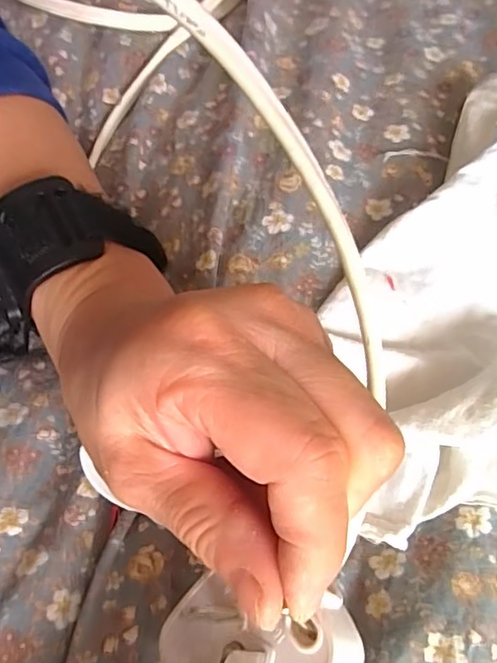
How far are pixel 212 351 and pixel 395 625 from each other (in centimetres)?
12.6

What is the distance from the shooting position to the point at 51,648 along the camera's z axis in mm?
163

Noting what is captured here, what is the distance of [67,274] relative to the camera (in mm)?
200

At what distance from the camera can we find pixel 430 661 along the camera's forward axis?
17.4cm

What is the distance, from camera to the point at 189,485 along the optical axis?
0.142 m

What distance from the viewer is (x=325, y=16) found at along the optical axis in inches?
13.24

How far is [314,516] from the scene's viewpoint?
0.117m

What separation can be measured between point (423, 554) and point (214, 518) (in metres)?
0.099

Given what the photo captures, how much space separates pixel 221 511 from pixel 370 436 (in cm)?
4.2

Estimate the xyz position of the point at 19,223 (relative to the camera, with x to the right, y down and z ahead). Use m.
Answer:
(-0.082, -0.036, 0.201)

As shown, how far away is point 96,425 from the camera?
0.155 meters

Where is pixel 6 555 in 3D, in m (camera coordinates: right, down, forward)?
(-0.084, 0.079, 0.178)

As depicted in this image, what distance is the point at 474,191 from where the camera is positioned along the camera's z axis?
261mm

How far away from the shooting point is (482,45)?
351 millimetres

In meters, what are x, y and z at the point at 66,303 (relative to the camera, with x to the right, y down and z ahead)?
(-0.064, -0.008, 0.194)
